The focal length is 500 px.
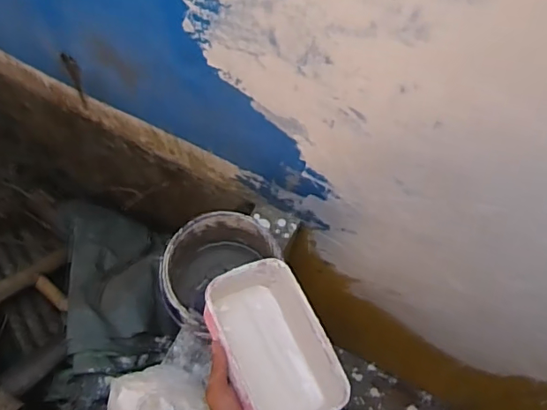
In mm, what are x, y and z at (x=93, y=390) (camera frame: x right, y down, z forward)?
(-408, 421, 1114)

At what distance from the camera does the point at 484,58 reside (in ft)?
1.65

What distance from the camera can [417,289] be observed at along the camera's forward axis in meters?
0.99

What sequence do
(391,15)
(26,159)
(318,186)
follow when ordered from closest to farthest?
(391,15)
(318,186)
(26,159)

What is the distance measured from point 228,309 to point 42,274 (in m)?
0.92

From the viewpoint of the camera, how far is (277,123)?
76.2 cm

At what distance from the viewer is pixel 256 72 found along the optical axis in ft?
2.27

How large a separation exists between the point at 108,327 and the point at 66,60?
0.57m

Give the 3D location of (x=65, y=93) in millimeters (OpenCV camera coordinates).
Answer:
(-449, -242, 1075)

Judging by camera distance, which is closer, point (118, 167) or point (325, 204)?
point (325, 204)

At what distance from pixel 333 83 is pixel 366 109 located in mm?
54

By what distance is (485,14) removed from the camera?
468 mm

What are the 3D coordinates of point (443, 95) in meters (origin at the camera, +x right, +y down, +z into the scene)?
(0.187, -0.120, 0.565)

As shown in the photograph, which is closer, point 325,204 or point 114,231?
point 325,204

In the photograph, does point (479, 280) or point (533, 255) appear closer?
point (533, 255)

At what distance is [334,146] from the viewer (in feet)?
2.44

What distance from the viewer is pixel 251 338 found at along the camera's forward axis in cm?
62.4

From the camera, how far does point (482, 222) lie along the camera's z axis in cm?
72.7

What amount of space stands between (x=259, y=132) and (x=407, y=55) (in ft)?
1.03

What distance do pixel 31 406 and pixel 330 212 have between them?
2.487 ft

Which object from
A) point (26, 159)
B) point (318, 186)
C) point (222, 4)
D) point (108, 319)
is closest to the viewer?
point (222, 4)

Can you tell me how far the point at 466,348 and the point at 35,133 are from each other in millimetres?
1133

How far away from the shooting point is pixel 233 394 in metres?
0.56
